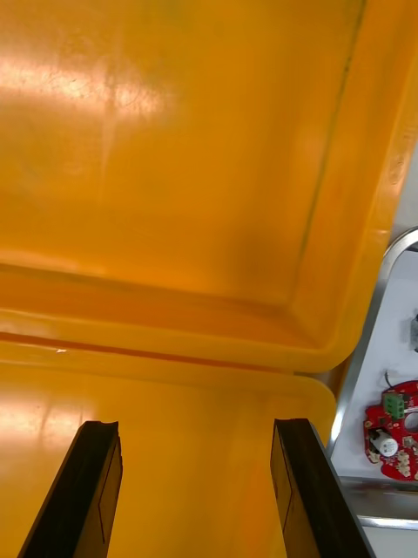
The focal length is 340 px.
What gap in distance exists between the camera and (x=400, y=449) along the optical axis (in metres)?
0.294

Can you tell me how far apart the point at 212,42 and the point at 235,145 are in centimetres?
6.6

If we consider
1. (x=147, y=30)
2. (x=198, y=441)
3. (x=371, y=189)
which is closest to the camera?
(x=371, y=189)

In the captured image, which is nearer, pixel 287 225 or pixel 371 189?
pixel 371 189

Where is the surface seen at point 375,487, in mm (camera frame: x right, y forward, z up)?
(160, 308, -198)

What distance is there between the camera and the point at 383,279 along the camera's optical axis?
10.33 inches

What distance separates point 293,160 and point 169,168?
0.088 m

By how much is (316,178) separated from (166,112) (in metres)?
0.114

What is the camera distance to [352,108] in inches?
8.69

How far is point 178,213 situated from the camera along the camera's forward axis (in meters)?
0.244

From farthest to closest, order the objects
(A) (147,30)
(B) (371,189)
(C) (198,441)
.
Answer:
1. (C) (198,441)
2. (A) (147,30)
3. (B) (371,189)

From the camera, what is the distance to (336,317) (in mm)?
203

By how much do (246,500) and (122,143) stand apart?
31.5 cm

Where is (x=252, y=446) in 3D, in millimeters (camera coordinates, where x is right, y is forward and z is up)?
(45, 294, -152)

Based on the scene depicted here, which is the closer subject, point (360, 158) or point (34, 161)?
point (360, 158)

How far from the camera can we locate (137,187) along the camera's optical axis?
23.7 centimetres

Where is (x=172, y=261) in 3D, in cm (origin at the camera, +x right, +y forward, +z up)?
(-2.0, 25.2, 0.7)

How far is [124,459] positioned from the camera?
0.286 m

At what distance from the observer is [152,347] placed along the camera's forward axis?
19.6cm

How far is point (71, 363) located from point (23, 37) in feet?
0.660

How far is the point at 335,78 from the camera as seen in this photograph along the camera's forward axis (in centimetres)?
23.1

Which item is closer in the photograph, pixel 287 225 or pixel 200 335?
pixel 200 335

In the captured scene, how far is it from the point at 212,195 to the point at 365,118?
0.106 m
